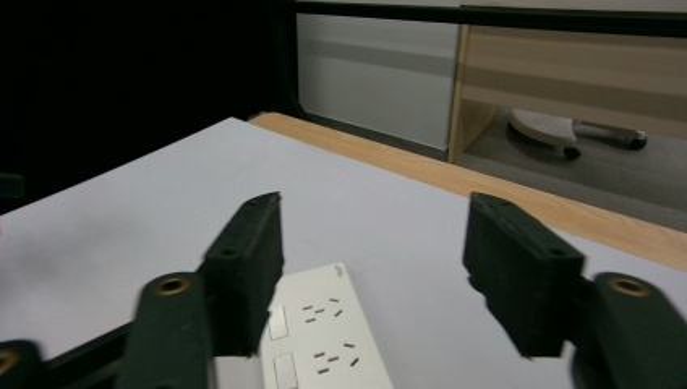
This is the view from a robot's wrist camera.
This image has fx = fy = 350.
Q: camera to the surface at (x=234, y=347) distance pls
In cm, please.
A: Approximately 7.5 cm
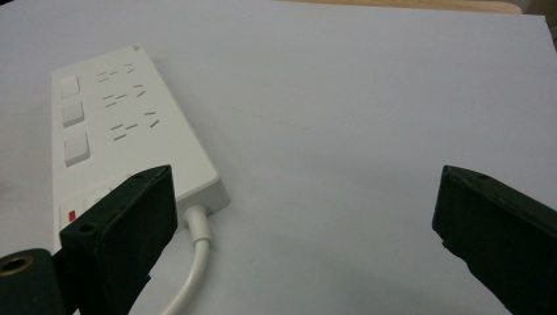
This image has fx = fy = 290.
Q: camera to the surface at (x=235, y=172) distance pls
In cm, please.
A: Approximately 18.6 cm
